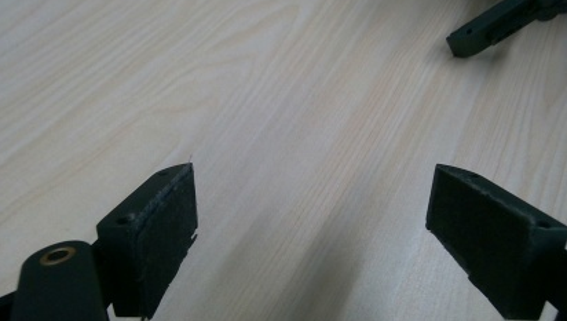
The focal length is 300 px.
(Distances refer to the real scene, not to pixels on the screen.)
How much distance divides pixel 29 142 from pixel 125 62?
65 mm

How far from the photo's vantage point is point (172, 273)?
0.080 m

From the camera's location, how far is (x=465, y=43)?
0.172 metres

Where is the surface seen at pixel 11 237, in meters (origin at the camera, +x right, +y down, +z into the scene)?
(-0.117, 0.033, 0.129)

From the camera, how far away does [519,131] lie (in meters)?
0.167

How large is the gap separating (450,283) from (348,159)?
72 millimetres

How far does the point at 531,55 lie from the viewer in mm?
194

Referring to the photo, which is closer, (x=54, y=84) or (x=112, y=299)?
(x=112, y=299)

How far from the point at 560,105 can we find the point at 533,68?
0.098 feet

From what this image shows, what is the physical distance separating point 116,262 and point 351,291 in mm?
95

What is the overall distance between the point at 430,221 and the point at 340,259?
4.9 cm

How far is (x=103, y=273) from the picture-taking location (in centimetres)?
6.5

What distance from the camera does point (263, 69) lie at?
0.178m

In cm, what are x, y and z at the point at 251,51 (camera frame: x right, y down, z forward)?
(-2.0, -6.7, 18.5)

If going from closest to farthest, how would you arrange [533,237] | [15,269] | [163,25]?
[533,237] → [15,269] → [163,25]

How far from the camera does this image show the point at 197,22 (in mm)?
195

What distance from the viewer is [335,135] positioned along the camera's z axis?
160 mm

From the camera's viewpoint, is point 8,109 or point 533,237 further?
point 8,109

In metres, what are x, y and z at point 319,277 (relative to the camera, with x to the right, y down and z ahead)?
(0.016, 0.050, 0.128)

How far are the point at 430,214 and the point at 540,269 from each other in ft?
0.109

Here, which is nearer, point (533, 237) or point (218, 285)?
point (533, 237)

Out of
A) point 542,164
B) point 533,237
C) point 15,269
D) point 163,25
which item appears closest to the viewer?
point 533,237

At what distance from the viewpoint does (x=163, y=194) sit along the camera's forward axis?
77 millimetres
